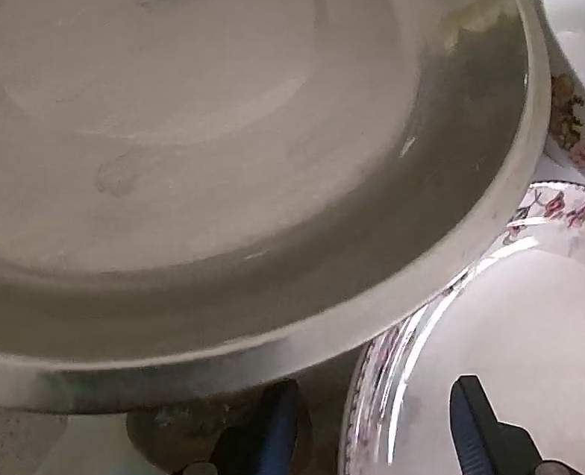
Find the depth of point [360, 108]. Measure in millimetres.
About 131 mm.

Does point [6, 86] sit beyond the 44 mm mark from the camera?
Yes.

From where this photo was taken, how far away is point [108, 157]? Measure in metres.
About 0.109 m.

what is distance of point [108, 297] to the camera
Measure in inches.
About 3.7 in.

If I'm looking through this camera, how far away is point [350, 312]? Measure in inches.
About 2.9 in.

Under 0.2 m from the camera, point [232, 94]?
Yes.

